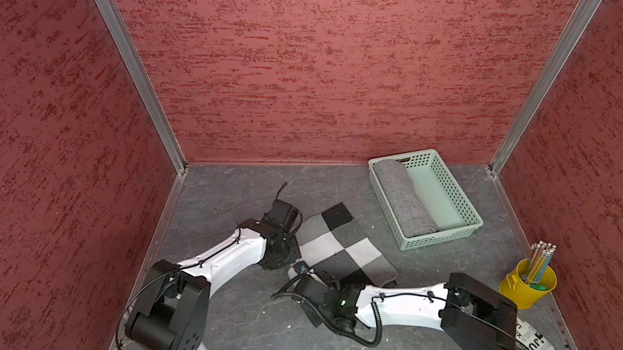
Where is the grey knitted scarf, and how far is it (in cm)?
(395, 177), 108.8 cm
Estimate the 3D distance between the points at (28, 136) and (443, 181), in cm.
110.4
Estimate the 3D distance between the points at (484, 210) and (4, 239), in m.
1.222
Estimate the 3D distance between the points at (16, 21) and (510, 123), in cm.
131.0
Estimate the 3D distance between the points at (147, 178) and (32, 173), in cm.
41.7
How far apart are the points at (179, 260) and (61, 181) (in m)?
0.382
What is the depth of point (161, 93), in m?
1.043
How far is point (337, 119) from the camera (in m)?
1.105
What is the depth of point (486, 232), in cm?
105.2
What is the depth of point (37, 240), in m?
0.643
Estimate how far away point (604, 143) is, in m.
0.796
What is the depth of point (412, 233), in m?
0.953
